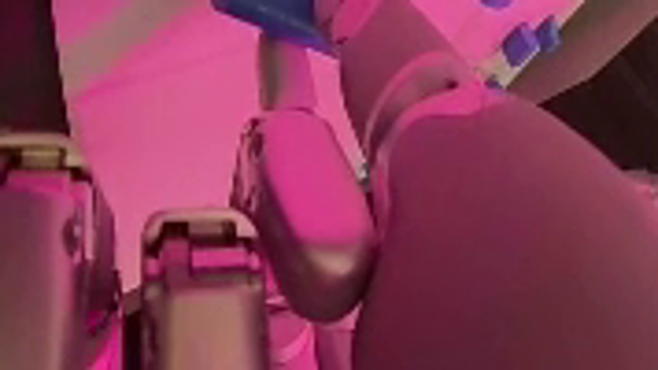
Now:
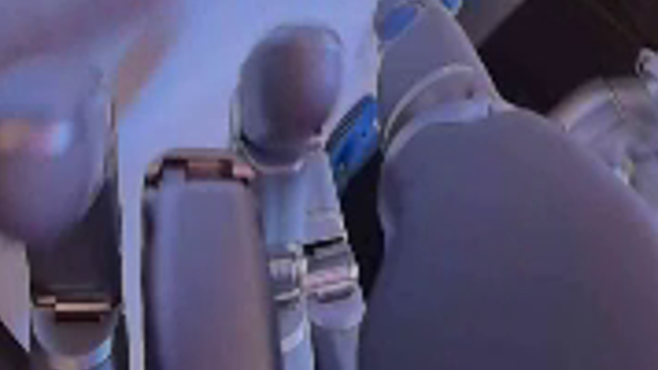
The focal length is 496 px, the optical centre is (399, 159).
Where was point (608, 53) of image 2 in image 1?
[657, 154]
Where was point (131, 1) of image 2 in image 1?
out of view
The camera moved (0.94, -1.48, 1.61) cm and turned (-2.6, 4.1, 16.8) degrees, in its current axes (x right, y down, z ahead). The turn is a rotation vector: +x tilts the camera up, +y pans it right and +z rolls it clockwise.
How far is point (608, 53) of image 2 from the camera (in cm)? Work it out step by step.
In image 1: (657, 154)
Lens distortion: too large to triangulate
Depth ≈ 139.7 cm
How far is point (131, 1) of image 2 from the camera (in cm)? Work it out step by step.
In image 1: out of view, so can't triangulate
Depth ≈ 11.6 cm
